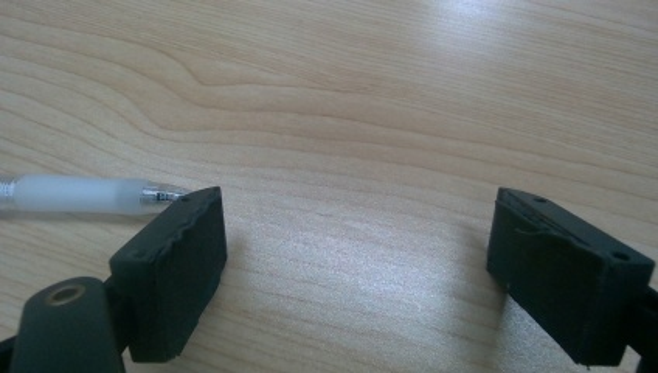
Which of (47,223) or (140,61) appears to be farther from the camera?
(140,61)

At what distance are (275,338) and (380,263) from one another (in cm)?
3.7

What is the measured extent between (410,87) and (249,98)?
65 mm

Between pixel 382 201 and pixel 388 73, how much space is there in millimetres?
59

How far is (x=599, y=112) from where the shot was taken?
0.428 feet

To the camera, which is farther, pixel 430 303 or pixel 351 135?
pixel 351 135

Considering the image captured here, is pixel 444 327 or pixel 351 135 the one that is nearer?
pixel 444 327

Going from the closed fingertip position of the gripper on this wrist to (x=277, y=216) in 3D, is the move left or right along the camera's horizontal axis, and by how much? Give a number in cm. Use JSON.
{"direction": "left", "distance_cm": 2.6}

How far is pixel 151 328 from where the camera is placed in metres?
0.062

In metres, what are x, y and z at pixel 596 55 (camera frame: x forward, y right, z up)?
(0.145, 0.117, 0.057)

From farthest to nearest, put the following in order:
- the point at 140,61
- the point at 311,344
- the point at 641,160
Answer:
1. the point at 140,61
2. the point at 641,160
3. the point at 311,344

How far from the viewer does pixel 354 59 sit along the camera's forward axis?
144 millimetres

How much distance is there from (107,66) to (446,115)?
0.466 ft

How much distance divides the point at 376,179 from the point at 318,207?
22mm

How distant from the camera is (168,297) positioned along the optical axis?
0.063 metres

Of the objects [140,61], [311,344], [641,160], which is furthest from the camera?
[140,61]

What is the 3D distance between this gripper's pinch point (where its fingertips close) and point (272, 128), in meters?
0.043

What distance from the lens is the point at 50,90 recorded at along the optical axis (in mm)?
136

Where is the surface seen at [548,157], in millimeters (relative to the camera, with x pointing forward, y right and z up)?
(121, 79, 10)

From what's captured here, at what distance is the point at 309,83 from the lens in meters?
0.137

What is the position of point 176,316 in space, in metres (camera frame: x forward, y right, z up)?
(0.066, -0.030, -0.025)

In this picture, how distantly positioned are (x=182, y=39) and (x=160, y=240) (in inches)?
4.70

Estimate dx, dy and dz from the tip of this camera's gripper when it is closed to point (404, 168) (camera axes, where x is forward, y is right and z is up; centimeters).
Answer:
(0.6, 1.8, 1.3)

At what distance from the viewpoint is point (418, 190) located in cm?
11.4

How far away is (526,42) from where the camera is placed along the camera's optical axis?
0.149m

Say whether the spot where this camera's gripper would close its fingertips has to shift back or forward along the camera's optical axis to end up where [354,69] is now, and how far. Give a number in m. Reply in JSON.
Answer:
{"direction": "forward", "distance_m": 0.029}

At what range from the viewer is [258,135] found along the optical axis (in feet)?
0.410
